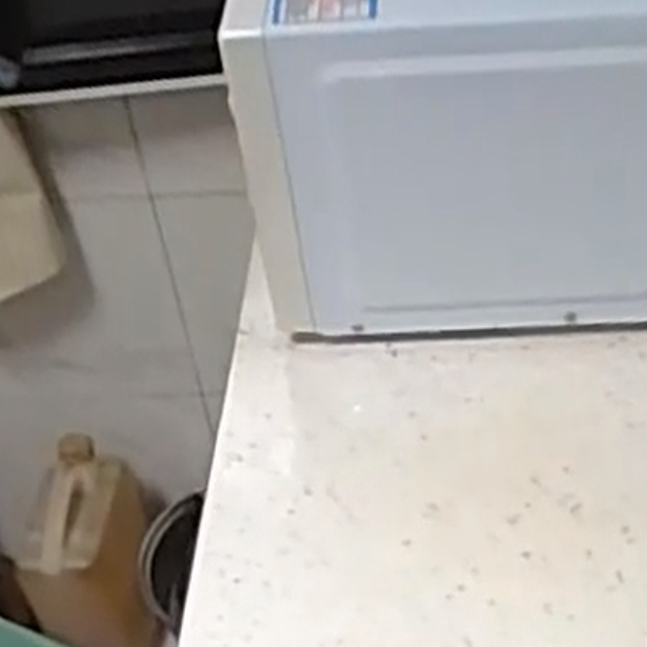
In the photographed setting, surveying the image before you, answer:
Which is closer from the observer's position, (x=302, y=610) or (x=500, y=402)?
(x=302, y=610)

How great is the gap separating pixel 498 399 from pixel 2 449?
102.8 cm

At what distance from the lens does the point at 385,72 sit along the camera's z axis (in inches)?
32.93

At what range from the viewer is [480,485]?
0.848m

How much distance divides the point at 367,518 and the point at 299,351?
0.192 meters

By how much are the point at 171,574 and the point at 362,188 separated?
0.833 meters

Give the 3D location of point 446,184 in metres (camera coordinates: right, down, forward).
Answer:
(0.087, -0.096, 0.895)

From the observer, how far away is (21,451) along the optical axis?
1.767 m

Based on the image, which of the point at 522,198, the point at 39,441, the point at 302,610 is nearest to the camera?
the point at 302,610

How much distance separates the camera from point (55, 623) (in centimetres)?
161.4

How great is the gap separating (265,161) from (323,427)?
0.195 metres

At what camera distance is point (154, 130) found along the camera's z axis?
4.778ft

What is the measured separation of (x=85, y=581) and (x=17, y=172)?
485mm

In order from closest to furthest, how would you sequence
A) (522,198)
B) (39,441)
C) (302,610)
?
1. (302,610)
2. (522,198)
3. (39,441)

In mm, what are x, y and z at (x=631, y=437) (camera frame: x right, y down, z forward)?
(220, 80, 881)

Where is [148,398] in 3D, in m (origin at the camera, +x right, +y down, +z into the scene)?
(-0.227, 0.100, 1.678)

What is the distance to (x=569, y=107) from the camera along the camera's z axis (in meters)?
0.843

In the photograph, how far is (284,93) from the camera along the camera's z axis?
2.826 feet

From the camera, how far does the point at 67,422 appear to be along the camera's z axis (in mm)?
1725

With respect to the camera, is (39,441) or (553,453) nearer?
(553,453)

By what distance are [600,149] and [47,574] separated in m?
0.956

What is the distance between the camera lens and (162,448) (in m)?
1.712

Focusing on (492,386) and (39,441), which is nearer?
(492,386)
